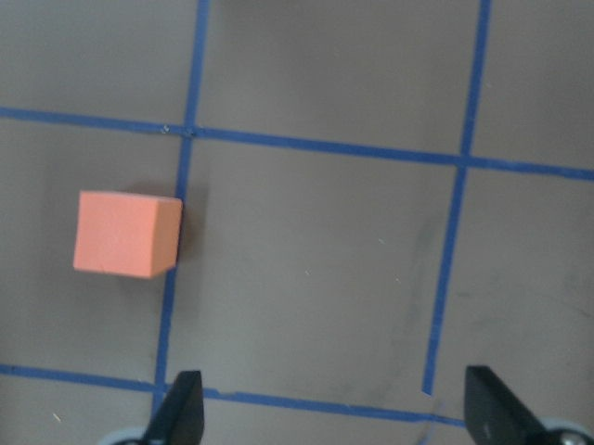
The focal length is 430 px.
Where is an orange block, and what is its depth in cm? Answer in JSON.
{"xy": [128, 231], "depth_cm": 32.8}
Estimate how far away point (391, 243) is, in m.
0.386
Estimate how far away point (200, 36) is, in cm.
37.7
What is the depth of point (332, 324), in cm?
39.3
